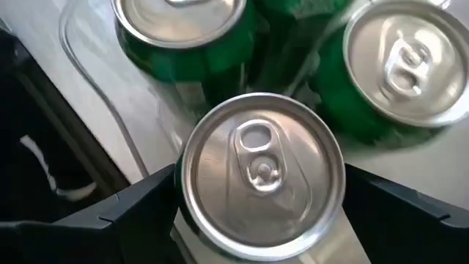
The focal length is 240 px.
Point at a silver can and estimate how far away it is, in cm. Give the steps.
Position in the image: (261, 174)
Edge pixels: (188, 141), (335, 214)
Apparent span = sqrt((335 - 188)^2 + (214 - 141)^2) = 164 px
Real span: about 5.5 cm
Depth = focal length * real span / apparent span = 240 * 5.5 / 164 = 8.0 cm
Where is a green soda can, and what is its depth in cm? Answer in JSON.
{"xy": [297, 18], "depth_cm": 11.4}
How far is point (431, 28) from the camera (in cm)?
9.7
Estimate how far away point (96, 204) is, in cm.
6.7
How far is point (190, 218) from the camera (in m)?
0.077
